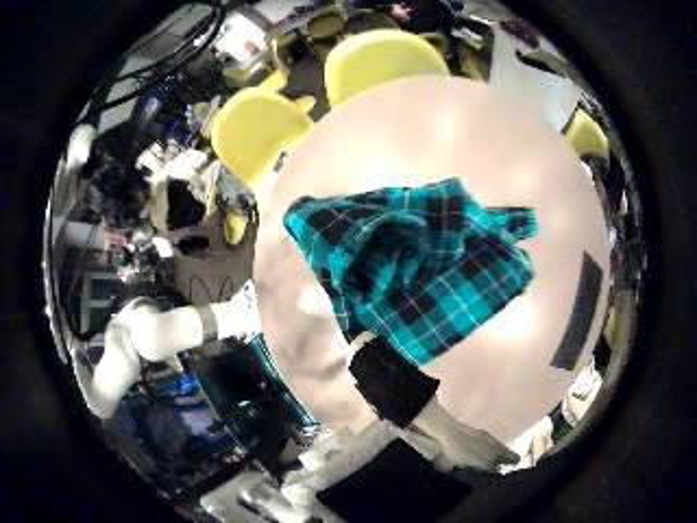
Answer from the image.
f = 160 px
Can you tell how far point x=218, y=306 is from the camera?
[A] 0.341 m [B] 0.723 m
[A]
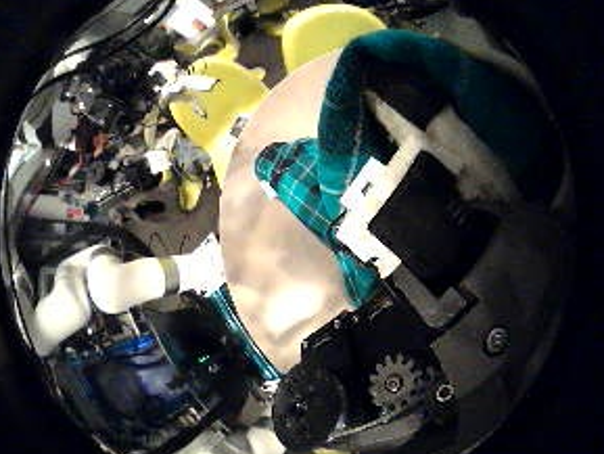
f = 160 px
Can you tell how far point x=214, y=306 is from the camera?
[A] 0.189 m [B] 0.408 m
[B]
